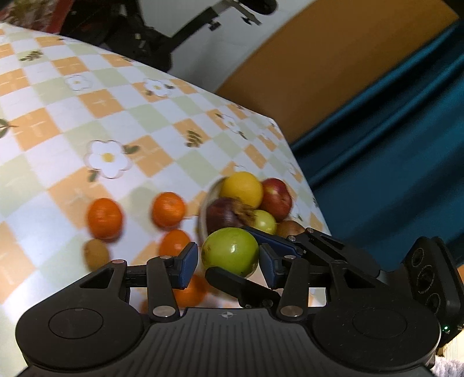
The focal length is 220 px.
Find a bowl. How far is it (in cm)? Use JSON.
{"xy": [203, 213], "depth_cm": 23.8}
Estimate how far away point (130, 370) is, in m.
0.04
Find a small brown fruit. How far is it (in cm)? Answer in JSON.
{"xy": [96, 252], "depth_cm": 14.3}
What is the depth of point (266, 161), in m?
0.46
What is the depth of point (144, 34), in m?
0.58
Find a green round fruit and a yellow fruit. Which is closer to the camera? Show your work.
Green round fruit: at (230, 251), depth ≈ 14.3 cm
Yellow fruit: at (242, 188), depth ≈ 26.7 cm
Depths: 14.3 < 26.7
Closer: green round fruit
